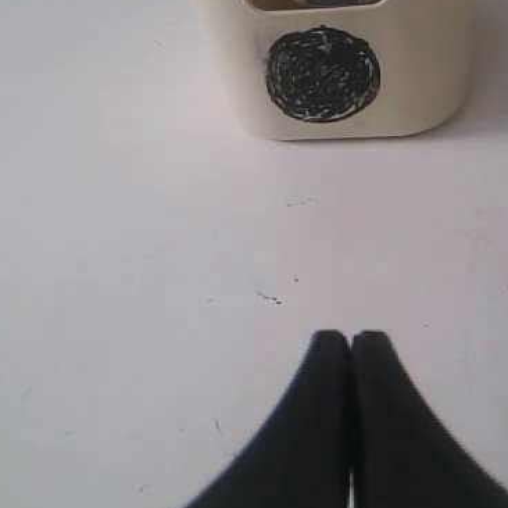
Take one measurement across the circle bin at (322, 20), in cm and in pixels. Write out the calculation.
Physical span: about 15.1 cm
Opposite edges: (204, 18), (471, 18)
Apparent span = 471 - 204 = 267 px
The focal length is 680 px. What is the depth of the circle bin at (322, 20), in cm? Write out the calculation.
Distance from the camera = focal length * physical span / apparent span = 680 * 15.1 / 267 = 38.5 cm
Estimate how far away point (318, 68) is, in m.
0.388
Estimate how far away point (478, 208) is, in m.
0.367
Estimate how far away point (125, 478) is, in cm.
26.5
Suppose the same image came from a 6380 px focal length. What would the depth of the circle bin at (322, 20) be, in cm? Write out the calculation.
Distance from the camera = focal length * physical span / apparent span = 6380 * 15.1 / 267 = 360.8 cm
